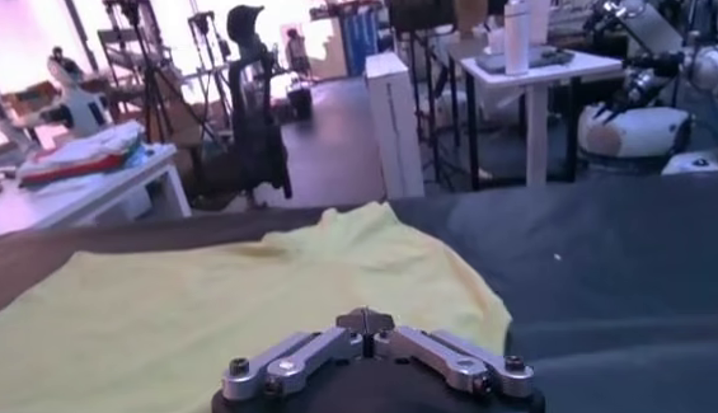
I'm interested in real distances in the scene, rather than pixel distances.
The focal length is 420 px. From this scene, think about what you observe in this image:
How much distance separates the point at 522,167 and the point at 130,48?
13.845 feet

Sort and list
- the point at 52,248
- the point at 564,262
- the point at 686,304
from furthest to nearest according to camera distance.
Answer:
the point at 52,248, the point at 564,262, the point at 686,304

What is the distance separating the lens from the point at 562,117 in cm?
337.4

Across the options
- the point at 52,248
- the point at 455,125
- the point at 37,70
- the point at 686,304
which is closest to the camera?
the point at 686,304

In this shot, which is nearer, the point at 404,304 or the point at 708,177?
the point at 404,304

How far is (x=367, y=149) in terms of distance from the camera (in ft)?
11.524

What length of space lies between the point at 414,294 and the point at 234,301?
192mm

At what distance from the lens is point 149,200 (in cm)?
270.9

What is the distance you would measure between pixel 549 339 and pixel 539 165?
1.217 meters

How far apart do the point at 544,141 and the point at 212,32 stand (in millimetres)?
3056

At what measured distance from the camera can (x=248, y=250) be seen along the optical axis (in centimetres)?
53.0

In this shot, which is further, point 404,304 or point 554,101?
point 554,101

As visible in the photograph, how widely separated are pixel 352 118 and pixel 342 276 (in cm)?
424.6

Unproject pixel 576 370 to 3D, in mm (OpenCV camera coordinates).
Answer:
(157, 119, 303)

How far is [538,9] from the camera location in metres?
2.026

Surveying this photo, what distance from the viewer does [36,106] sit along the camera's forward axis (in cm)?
343.6

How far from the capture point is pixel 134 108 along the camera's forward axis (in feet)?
12.650

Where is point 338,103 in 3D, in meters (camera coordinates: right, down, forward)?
(-0.266, -1.312, 5.393)

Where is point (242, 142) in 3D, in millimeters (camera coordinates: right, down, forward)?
(-541, -292, 1921)

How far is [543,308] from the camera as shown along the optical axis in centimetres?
36.8

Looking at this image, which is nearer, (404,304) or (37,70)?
(404,304)

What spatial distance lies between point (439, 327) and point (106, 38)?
5298mm

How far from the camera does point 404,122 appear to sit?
1.195 metres
